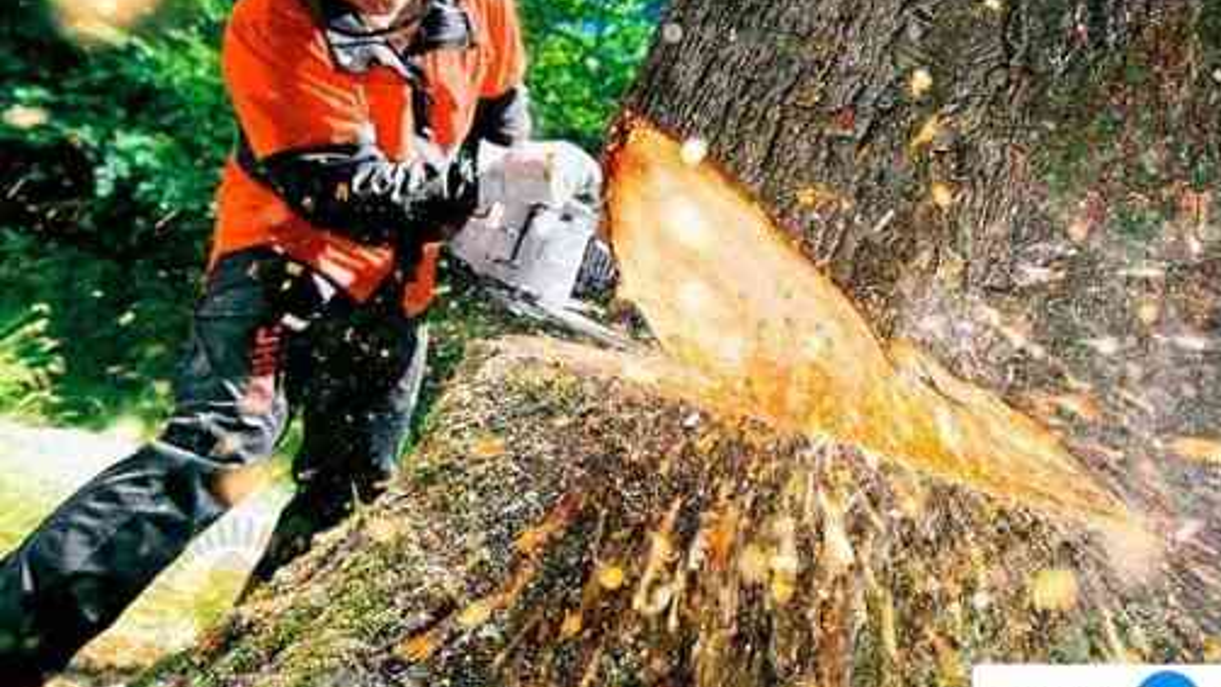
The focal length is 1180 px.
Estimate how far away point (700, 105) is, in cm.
144.7
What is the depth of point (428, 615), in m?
1.309
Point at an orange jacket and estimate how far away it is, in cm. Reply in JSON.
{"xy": [350, 115], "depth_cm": 191.5}
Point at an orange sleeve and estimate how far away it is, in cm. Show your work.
Location: (287, 88)
Endpoints: (226, 32), (360, 142)
Size in the image = √((360 − 226)² + (142 − 32)²) = 173 px
Actual size ≈ 27.4 cm
Depth = focal length × actual size / size in the image = 1180 × 27.4 / 173 = 186.9 cm
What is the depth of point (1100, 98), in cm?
136.2
